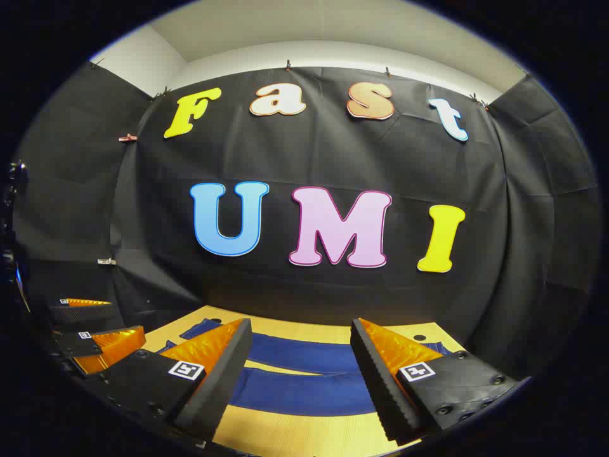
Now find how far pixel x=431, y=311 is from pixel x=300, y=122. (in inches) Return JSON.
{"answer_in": 44.1}
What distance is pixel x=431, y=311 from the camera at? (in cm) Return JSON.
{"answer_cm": 73.1}
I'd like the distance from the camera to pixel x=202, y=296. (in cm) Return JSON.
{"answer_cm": 85.2}
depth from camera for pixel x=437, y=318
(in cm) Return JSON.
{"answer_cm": 73.0}
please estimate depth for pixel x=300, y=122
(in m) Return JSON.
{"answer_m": 0.763}
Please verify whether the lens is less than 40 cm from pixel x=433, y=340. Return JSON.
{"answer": false}
